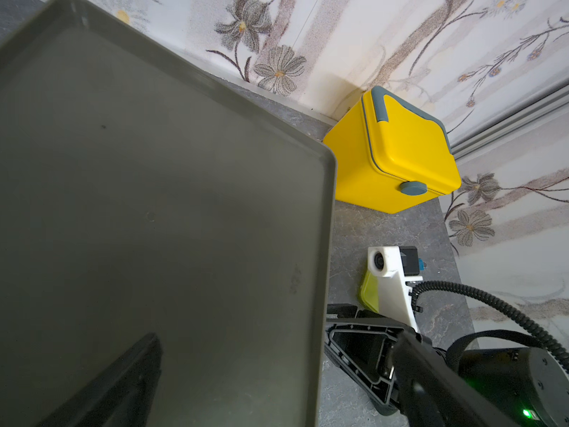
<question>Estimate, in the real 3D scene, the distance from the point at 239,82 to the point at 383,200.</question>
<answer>About 37.6 cm, straight-line.</answer>
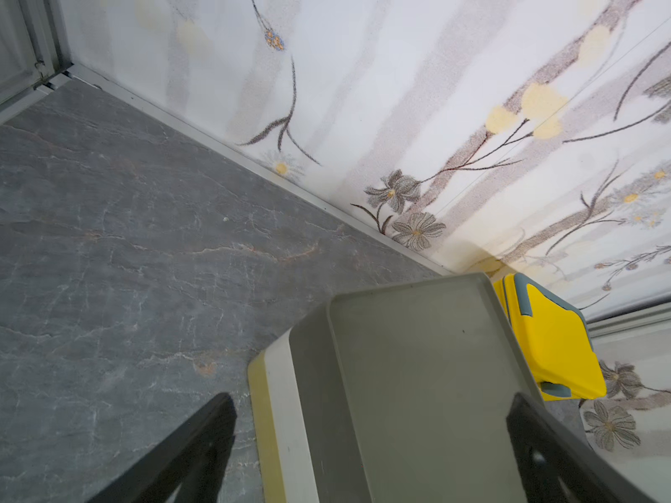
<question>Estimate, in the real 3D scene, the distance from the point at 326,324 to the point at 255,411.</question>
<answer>About 20.0 cm, straight-line.</answer>
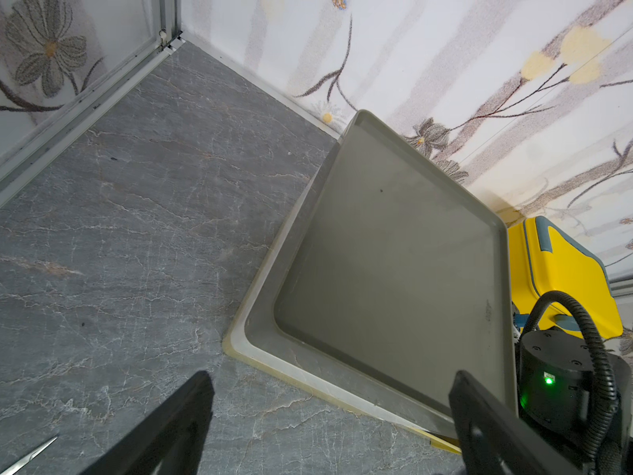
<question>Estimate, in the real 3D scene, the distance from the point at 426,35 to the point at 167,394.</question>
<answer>About 56.2 cm, straight-line.</answer>
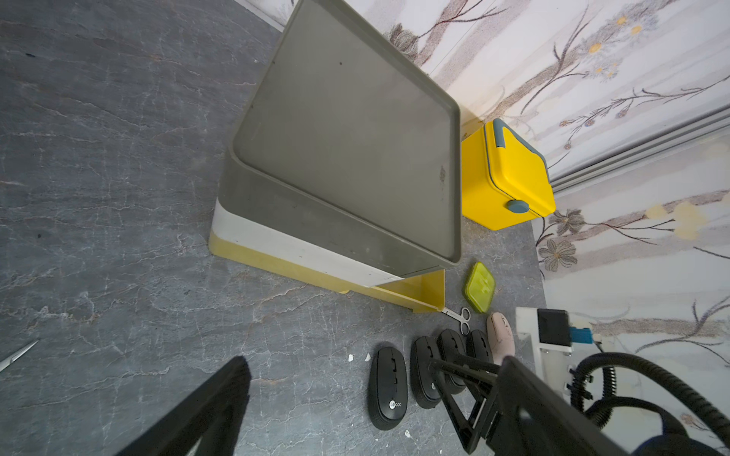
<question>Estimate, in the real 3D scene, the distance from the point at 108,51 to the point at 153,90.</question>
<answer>About 5.7 cm, straight-line.</answer>
